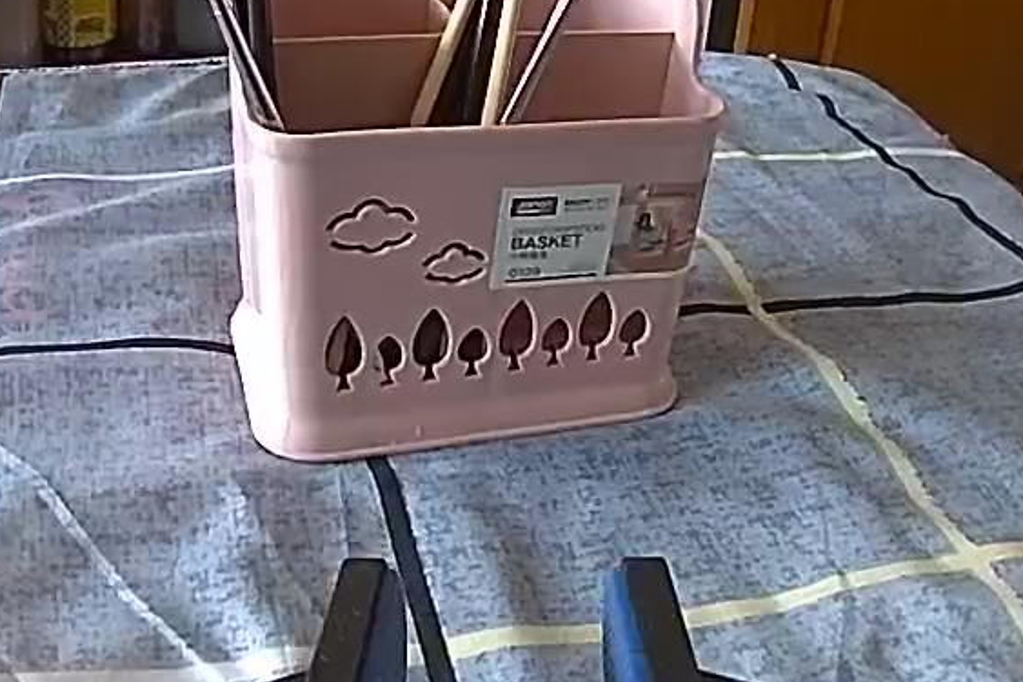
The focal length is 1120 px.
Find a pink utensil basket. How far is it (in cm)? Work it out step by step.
Location: (440, 288)
Endpoints: (237, 202), (700, 202)
Span in pixels = 700 - 237 = 463 px
Physical span ≈ 14.3 cm
Depth = focal length × physical span / span in pixels = 1120 × 14.3 / 463 = 34.6 cm
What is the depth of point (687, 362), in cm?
41.1
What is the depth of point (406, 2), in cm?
38.0
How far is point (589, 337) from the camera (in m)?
0.369
